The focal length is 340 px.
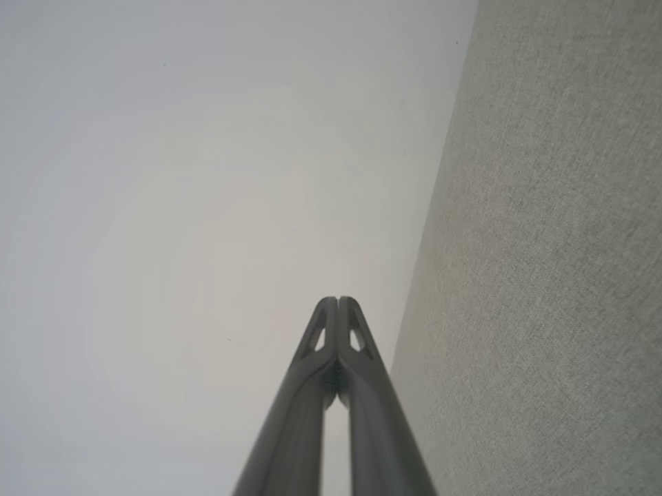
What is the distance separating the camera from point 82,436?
2.286ft

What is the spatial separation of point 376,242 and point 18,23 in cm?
57.4

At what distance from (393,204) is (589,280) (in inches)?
16.19

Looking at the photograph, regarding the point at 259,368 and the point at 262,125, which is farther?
the point at 259,368

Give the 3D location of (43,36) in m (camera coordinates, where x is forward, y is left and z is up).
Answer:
(0.420, 0.369, 0.272)

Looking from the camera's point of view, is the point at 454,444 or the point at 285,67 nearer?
the point at 454,444

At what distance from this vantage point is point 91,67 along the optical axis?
442 millimetres

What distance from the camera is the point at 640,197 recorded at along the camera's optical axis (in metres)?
0.14

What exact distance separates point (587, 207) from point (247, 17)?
46.0 cm

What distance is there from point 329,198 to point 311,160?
0.214 ft

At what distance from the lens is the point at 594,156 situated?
15.8 centimetres

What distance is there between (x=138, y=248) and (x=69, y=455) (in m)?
0.53

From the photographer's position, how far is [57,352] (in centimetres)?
61.5

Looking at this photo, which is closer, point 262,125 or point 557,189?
point 557,189

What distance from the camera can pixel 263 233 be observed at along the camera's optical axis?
0.56 metres

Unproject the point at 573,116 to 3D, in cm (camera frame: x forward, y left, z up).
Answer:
(17.3, -12.6, 6.9)

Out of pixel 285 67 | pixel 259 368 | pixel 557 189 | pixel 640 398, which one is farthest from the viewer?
pixel 259 368

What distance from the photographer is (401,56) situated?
1.560 feet

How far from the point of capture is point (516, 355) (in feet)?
0.70

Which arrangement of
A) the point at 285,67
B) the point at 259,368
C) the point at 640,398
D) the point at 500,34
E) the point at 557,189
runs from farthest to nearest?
the point at 259,368 > the point at 285,67 > the point at 500,34 > the point at 557,189 > the point at 640,398

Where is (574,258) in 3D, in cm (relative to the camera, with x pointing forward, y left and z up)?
(16.9, -12.3, -0.5)

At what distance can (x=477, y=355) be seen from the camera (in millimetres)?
266

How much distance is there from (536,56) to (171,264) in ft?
1.81
